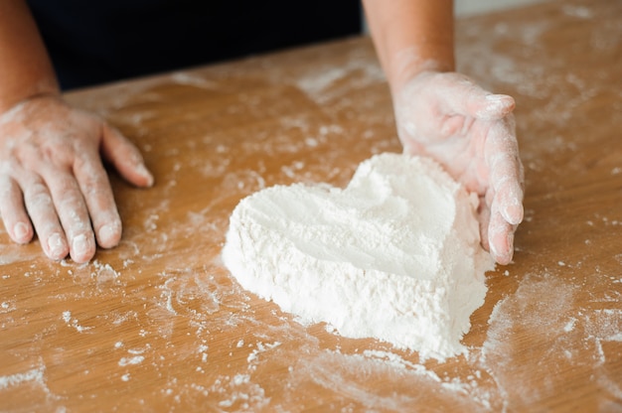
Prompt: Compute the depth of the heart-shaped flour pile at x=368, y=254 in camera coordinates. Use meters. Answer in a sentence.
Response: The distance from the camera to the heart-shaped flour pile at x=368, y=254 is 0.742 meters.

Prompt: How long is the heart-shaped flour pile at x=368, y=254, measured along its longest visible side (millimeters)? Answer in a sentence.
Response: The true length of the heart-shaped flour pile at x=368, y=254, not its pixel size, is 210 millimeters.

